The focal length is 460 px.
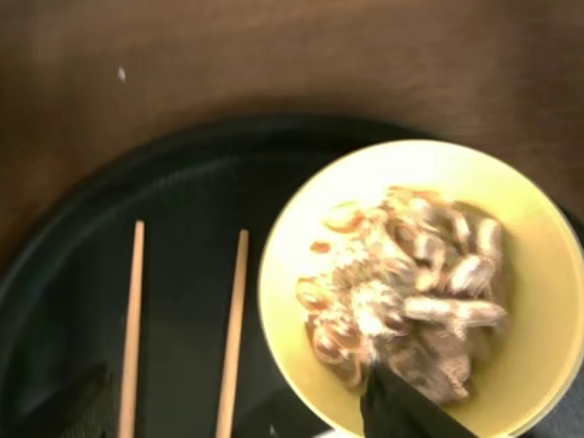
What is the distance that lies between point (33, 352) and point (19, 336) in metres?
0.01

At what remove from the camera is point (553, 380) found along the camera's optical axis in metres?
0.18

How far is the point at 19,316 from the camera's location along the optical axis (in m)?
0.24

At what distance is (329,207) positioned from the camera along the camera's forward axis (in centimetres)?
21.5

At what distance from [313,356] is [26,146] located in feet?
0.67

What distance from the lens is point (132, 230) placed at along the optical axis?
0.24 metres

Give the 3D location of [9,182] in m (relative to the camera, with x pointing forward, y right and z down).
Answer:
(0.256, -0.169, -0.022)

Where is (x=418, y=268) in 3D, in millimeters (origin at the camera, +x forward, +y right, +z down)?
(206, 54, 21)

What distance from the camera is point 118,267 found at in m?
0.24

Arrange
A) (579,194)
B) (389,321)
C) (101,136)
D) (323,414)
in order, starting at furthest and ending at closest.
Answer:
(101,136) → (579,194) → (389,321) → (323,414)

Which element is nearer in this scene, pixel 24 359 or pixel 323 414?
pixel 323 414

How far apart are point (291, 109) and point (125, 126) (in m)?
0.09

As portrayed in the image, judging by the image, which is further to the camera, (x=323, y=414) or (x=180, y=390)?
(x=180, y=390)

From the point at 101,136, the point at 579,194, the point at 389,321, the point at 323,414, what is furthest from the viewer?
the point at 101,136

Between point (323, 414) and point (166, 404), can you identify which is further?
point (166, 404)

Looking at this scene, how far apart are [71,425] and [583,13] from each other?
27.5cm

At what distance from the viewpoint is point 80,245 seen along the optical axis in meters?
0.25

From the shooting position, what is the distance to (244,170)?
24.1 centimetres

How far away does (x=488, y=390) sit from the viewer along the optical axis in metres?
0.20

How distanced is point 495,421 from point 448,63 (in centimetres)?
16.5

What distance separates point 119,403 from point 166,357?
0.04 metres

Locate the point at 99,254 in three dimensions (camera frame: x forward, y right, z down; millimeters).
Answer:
(245, -107, 20)

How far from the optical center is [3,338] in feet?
0.79
